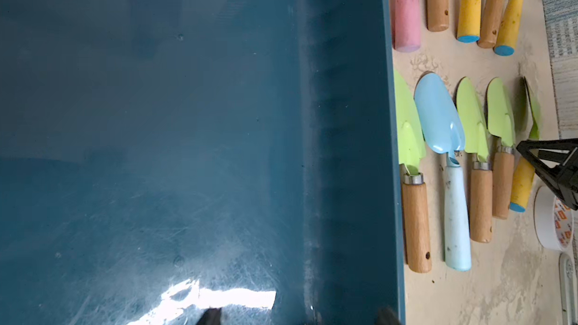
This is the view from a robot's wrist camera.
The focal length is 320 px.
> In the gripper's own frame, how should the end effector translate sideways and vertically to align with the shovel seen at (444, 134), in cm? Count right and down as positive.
15.1, 7.7
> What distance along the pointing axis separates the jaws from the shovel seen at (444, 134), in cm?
23.0
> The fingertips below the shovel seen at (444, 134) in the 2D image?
yes
